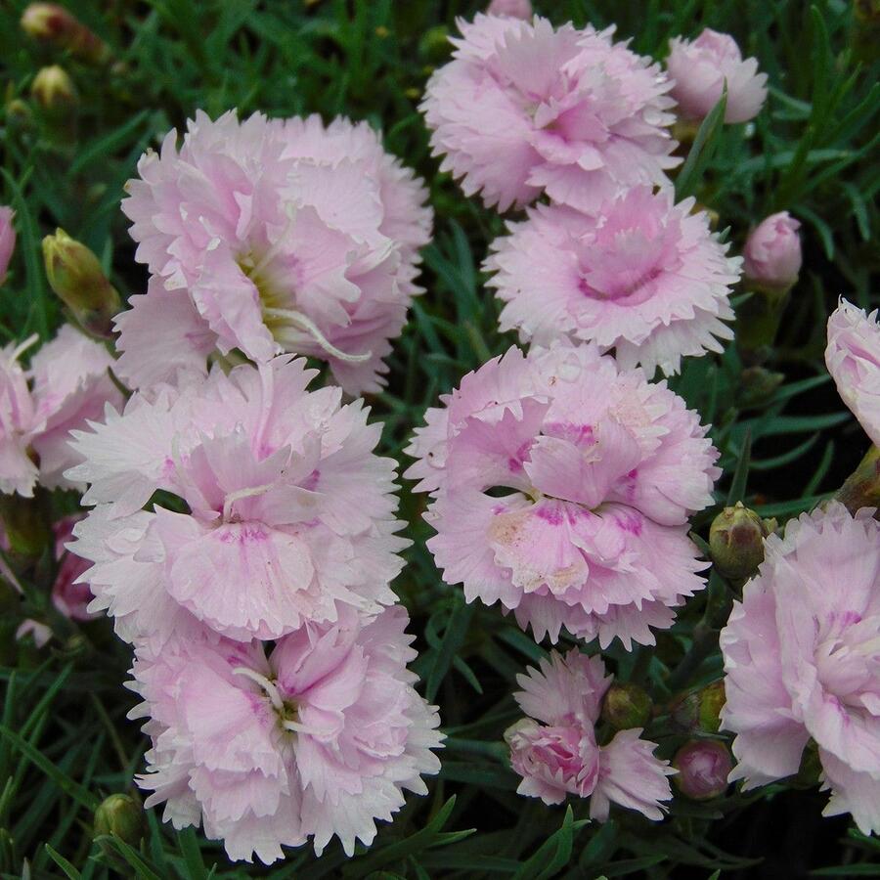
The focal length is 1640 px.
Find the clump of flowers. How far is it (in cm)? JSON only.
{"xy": [237, 507], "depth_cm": 19.7}
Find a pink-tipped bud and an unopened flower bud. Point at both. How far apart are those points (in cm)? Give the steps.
Pink-tipped bud: pixel (773, 253), depth ≈ 24.5 cm
Unopened flower bud: pixel (80, 283), depth ≈ 22.5 cm
Difference in the image plane ≈ 9.9 cm
Depth difference = 24.5 - 22.5 = 2.0 cm
Distance = √(difference in the image plane² + depth difference²) = √(9.9² + 2.0²) = 10.1 cm
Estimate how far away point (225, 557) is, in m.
0.193
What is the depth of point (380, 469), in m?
0.204
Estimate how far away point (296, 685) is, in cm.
19.7
